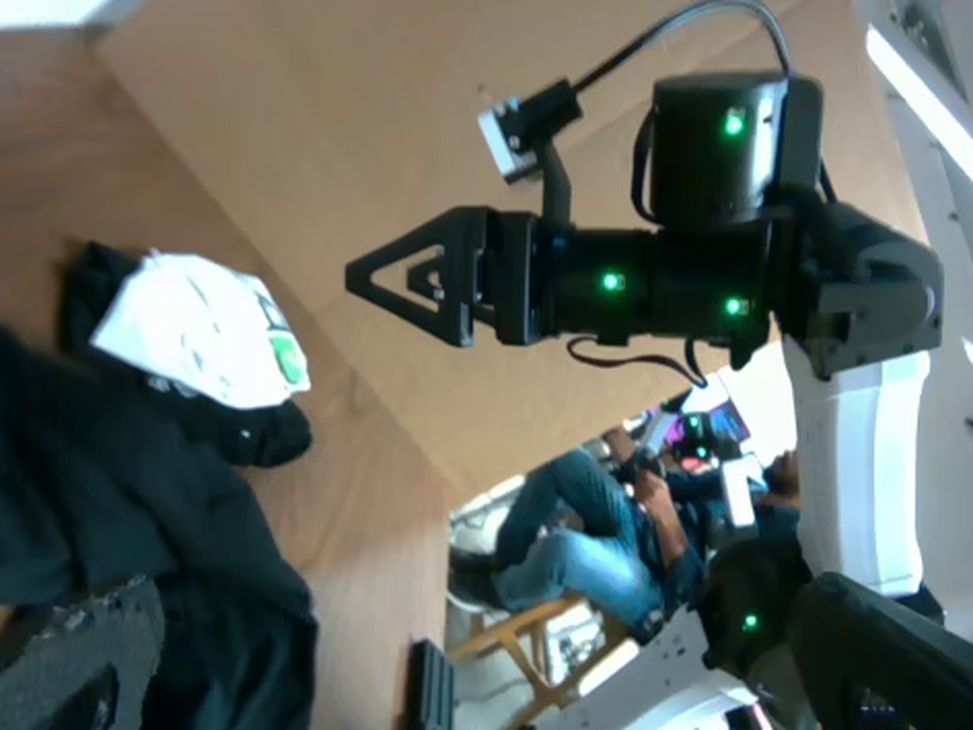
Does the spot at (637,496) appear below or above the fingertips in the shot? above
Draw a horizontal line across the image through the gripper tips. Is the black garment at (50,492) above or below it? above
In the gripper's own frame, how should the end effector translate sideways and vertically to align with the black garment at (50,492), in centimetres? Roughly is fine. 26 left / 17 down
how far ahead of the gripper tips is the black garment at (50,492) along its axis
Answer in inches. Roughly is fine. 10
